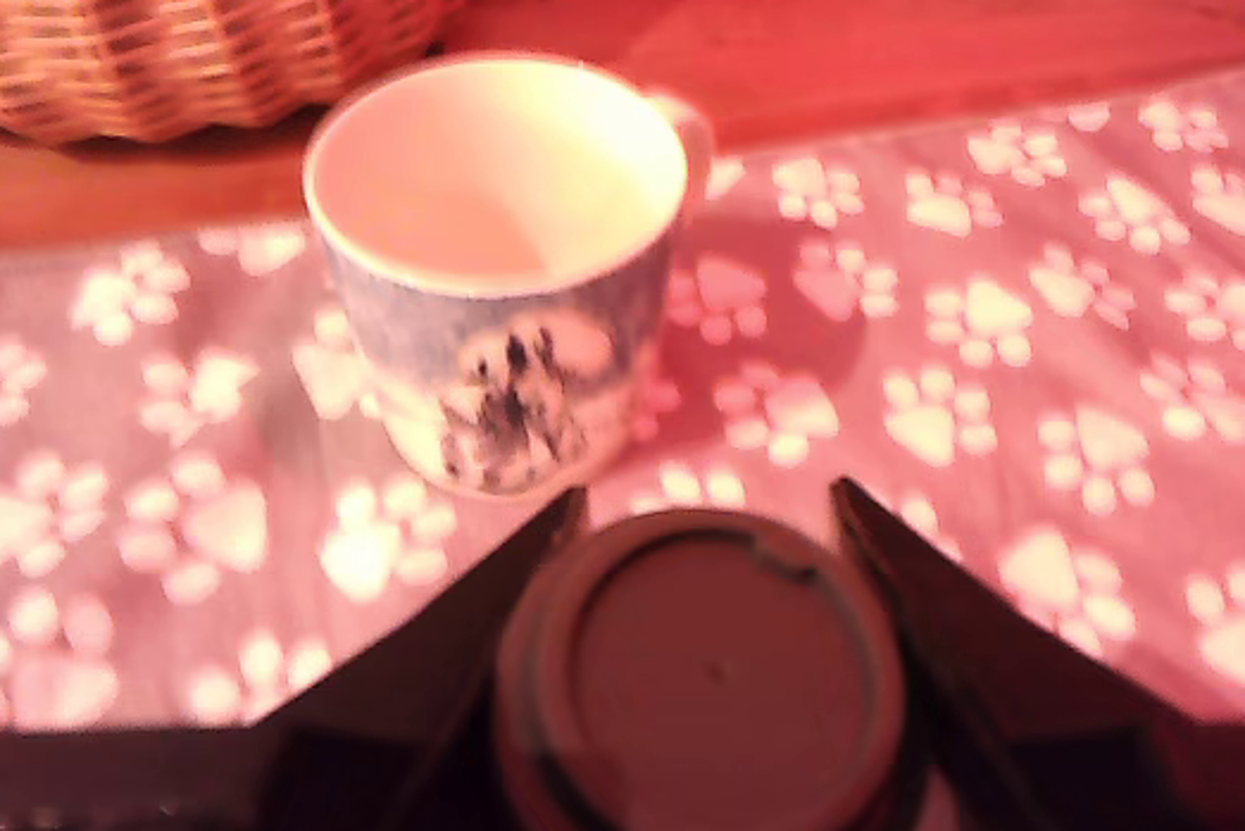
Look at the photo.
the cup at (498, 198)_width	8 cm
